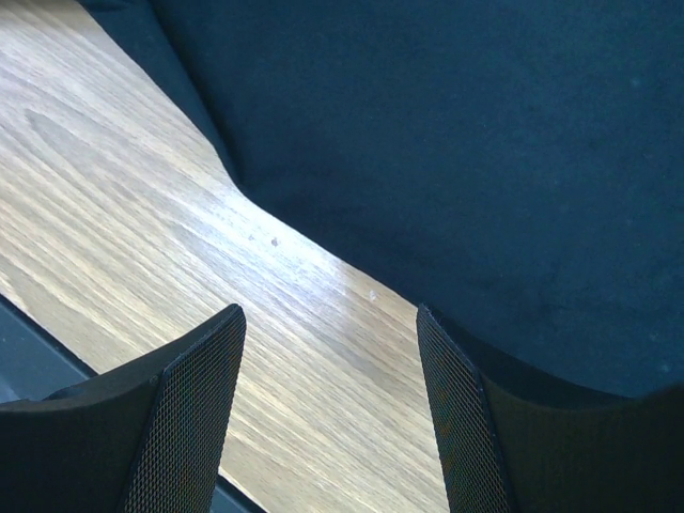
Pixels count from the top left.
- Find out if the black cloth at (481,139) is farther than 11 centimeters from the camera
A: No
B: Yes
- B
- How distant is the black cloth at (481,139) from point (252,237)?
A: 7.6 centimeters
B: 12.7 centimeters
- B
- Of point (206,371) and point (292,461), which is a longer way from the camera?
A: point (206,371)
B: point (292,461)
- B
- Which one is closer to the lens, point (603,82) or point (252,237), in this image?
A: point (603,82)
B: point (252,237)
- A
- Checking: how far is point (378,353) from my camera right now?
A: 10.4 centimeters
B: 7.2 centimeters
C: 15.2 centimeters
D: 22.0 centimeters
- D
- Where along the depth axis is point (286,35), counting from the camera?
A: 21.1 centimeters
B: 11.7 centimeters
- A
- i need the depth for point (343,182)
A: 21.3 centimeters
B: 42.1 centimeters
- A
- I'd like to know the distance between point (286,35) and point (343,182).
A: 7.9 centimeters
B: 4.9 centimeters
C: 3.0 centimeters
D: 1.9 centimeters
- A
